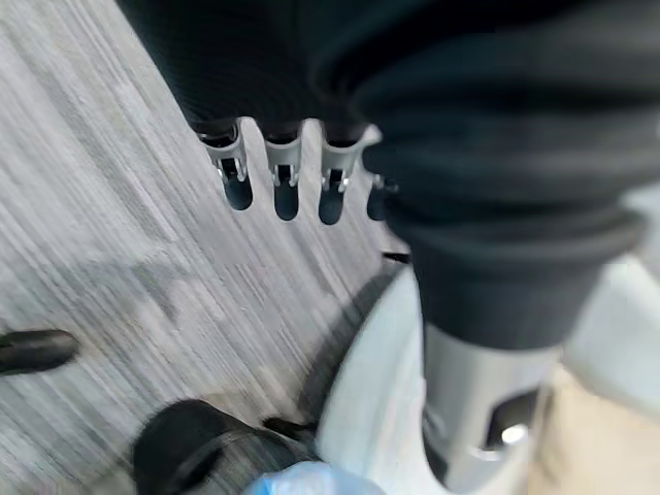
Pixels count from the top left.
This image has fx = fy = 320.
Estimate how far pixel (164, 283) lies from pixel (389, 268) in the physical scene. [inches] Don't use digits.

Twenty-three inches.

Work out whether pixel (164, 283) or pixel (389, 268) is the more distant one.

Pixel (389, 268).

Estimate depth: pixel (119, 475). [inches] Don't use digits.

Twenty inches.

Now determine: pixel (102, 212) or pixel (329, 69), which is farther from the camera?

Pixel (102, 212).

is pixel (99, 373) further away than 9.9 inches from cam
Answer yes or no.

Yes.

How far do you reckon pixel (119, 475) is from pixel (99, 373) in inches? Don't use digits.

Seven inches.

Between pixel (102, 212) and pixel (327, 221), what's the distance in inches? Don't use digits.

Twenty inches.

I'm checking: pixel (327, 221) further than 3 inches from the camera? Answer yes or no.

Yes.

